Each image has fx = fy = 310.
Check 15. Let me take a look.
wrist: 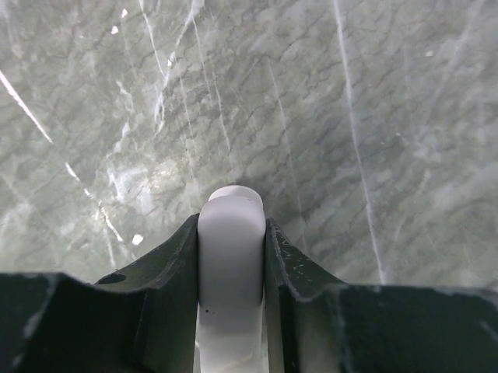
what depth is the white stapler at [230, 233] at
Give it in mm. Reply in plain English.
123 millimeters, roughly.
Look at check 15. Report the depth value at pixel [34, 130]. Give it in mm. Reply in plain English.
I'd estimate 177 millimeters.
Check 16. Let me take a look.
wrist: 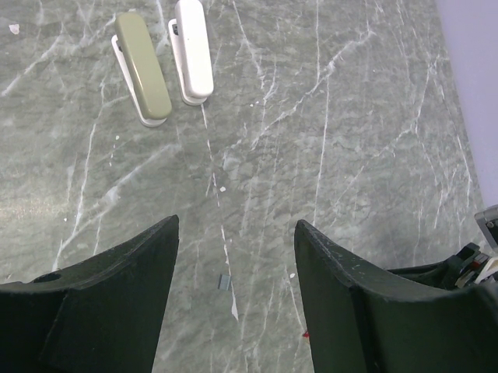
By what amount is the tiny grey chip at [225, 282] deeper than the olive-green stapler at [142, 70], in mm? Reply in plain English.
The tiny grey chip at [225, 282] sits 51 millimeters further back.
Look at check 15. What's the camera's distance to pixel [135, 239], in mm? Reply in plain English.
The depth is 183 millimeters.
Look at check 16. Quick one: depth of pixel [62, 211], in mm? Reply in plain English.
About 283 millimeters from the camera.
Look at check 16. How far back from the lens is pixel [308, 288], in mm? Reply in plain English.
Estimated at 115 millimeters.
